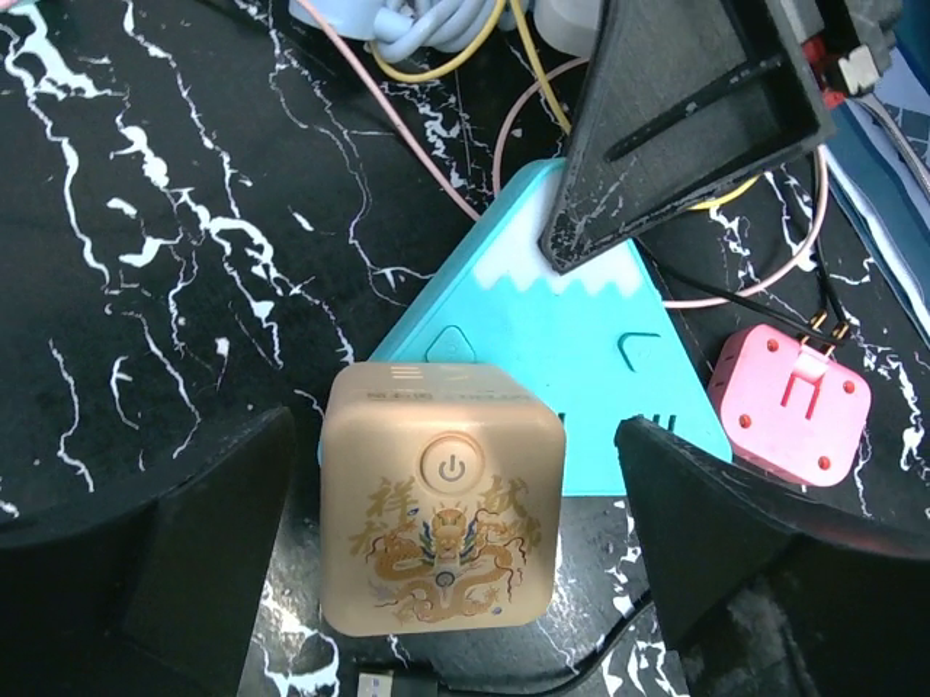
Range to the teal power strip at (586, 337)?
Options: 19.0 centimeters | 10.7 centimeters
19.0 centimeters
What lateral offset do the fingertips have to make up to be aligned with the teal power strip at (586, 337)?
Options: left 4.2 centimeters | right 4.2 centimeters
right 4.2 centimeters
